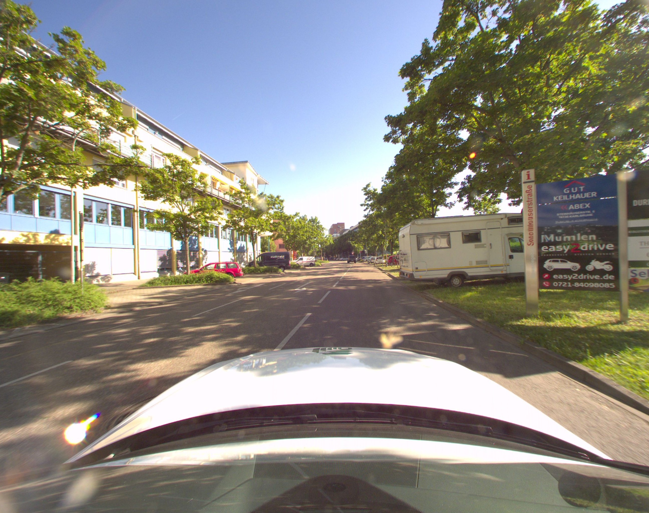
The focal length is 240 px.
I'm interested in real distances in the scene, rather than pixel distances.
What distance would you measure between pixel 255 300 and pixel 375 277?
10.5 metres

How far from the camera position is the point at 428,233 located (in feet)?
32.8

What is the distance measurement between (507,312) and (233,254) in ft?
114

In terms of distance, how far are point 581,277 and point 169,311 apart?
1117 centimetres

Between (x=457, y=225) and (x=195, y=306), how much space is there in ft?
34.8

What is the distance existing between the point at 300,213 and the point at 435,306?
112 feet

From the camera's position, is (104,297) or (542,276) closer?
(542,276)

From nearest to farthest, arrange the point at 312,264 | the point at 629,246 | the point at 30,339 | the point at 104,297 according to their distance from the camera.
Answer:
1. the point at 629,246
2. the point at 30,339
3. the point at 104,297
4. the point at 312,264

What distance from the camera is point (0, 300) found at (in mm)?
6782

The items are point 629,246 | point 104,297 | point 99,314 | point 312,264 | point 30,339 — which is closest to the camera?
point 629,246

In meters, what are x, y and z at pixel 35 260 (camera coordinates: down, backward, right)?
(0.32, -16.10, -19.49)

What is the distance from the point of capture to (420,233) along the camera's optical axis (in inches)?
395

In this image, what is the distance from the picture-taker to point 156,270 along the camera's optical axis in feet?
72.0

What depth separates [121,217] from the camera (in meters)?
18.8

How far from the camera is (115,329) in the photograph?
6147mm

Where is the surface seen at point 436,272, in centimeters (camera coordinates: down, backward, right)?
(70, -997, 442)

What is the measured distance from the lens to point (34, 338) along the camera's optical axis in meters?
5.67

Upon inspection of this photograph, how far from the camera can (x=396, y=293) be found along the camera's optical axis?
10.1m

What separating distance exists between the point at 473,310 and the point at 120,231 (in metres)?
23.5

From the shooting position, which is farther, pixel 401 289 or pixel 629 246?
pixel 401 289

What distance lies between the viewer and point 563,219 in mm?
5091

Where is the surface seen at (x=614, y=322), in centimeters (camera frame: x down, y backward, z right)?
(128, -469, 551)

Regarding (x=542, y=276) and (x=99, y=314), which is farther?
(x=99, y=314)
